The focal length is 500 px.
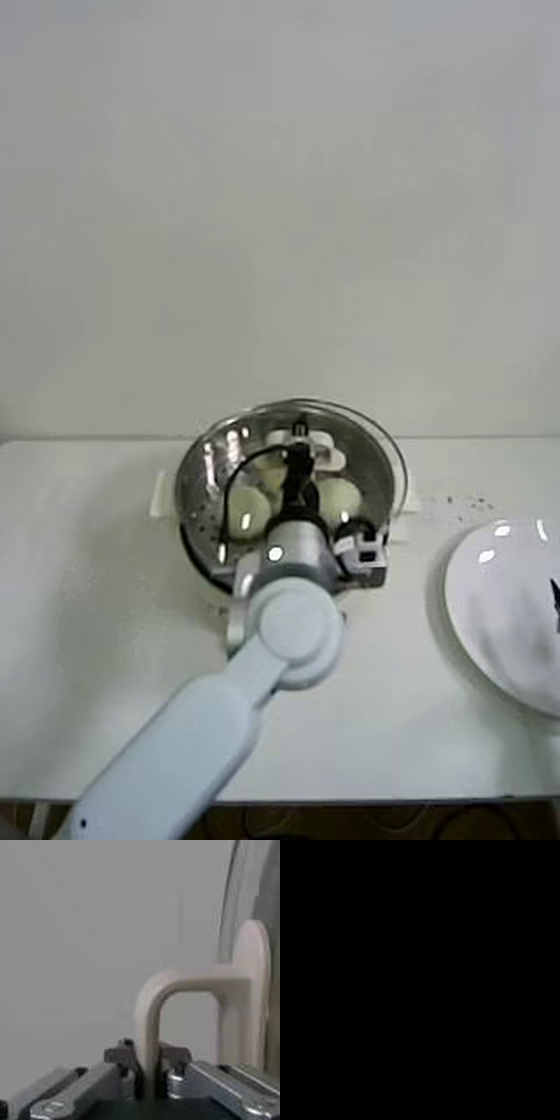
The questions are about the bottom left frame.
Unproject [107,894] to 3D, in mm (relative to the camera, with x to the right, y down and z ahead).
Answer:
(-32, -82, 470)

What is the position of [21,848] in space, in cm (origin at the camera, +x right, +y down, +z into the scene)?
(-11.2, -12.4, 45.5)

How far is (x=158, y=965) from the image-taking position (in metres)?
0.486

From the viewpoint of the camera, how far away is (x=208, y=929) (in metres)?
0.486

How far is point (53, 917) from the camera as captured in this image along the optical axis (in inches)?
18.41

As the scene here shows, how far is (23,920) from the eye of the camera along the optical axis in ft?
1.526

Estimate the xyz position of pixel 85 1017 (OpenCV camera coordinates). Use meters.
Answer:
(-0.054, 0.035, 0.485)

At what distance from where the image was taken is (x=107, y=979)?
0.482m

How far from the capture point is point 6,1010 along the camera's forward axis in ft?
1.561

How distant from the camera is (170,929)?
0.482m

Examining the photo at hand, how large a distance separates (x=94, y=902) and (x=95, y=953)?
4.9 centimetres

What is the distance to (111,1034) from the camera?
49.1 centimetres

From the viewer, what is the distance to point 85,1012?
19.06 inches
